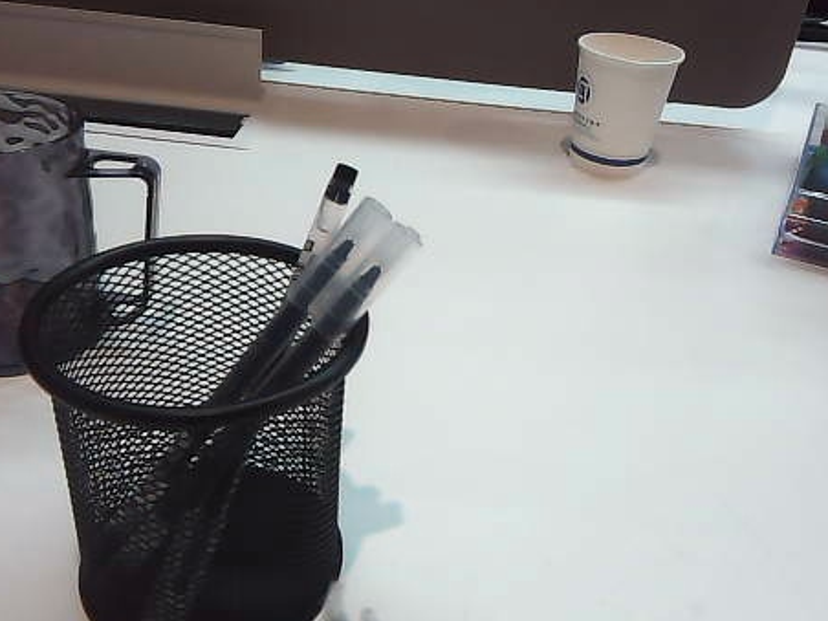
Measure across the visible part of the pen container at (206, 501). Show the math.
Actual span ≈ 7.3 cm
Edge pixels: (68, 480), (340, 416)
Span in the image = √((340 - 68)² + (480 - 416)²) = 279 px
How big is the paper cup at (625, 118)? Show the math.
Actual span ≈ 9.7 cm
Edge pixels: (620, 172), (633, 36)
Span in the image = √((633 - 620)² + (172 - 36)²) = 137 px
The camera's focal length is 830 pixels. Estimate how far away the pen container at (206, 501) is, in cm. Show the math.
Distance = focal length × actual span / span in the image = 830 × 7.3 / 279 = 21.7 cm
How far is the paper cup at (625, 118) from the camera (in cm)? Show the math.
Distance = focal length × actual span / span in the image = 830 × 9.7 / 137 = 58.8 cm
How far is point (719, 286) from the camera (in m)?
0.474
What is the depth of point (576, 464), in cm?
33.6
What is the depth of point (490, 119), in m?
0.685
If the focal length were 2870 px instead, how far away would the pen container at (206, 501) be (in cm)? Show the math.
Distance = focal length × actual span / span in the image = 2870 × 7.3 / 279 = 75.1 cm
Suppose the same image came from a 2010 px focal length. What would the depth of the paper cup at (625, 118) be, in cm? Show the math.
Distance = focal length × actual span / span in the image = 2010 × 9.7 / 137 = 142.3 cm
